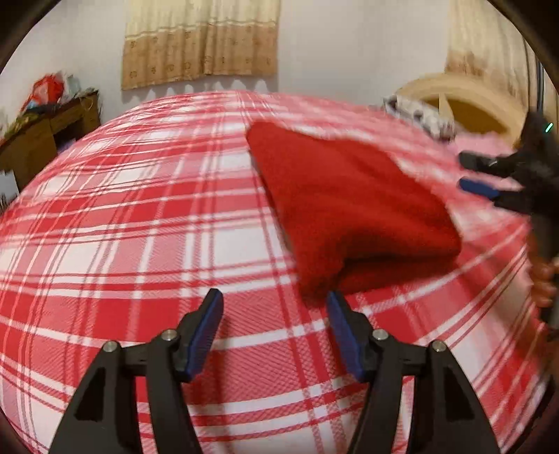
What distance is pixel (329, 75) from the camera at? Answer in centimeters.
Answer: About 178.7 cm
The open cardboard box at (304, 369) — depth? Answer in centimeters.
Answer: Not found
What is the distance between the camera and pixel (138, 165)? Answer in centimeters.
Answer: About 29.4 cm
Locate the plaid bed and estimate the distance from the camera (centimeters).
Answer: (140, 217), 20.4 cm
